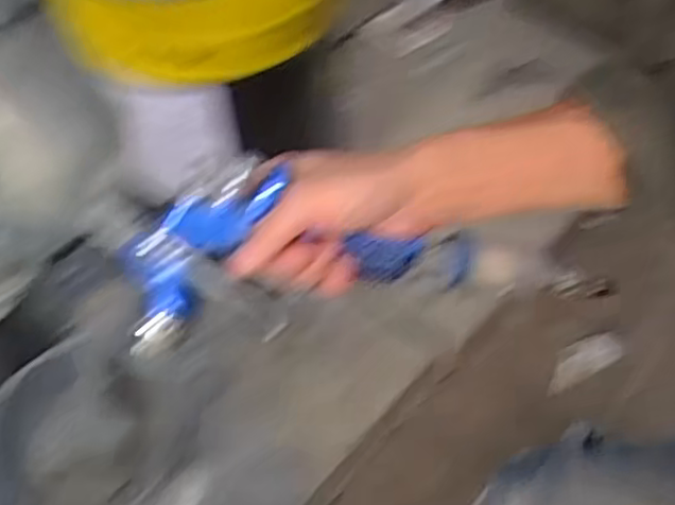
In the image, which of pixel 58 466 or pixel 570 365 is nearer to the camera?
pixel 58 466

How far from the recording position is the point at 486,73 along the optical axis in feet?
3.191

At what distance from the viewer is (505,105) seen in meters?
0.979

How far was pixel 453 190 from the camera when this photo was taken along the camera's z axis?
44.7 cm

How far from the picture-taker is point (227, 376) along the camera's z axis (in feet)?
2.383

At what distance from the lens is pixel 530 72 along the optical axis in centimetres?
97.3

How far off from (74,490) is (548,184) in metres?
0.467

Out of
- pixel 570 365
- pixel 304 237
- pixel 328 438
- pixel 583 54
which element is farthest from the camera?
pixel 583 54

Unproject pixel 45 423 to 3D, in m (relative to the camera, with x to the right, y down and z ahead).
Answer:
(-0.257, 0.151, 0.663)

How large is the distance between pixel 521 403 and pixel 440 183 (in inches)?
16.16

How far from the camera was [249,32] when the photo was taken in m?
0.618

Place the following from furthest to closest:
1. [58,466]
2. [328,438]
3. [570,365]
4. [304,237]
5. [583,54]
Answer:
1. [583,54]
2. [570,365]
3. [328,438]
4. [58,466]
5. [304,237]

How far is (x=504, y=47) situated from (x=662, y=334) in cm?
40.7

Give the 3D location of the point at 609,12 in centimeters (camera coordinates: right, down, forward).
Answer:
(33.5, -29.7, 95.7)

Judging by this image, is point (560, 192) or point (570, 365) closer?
point (560, 192)

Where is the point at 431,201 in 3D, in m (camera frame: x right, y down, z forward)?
(0.055, -0.030, 0.448)

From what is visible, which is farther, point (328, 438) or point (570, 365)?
point (570, 365)

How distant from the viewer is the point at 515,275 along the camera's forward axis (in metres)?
0.468

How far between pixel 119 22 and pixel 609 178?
0.383 meters

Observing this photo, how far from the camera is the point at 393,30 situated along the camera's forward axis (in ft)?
3.394

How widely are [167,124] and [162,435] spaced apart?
280 millimetres

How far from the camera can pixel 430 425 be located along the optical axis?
758 mm

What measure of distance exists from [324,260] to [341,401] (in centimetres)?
31.6
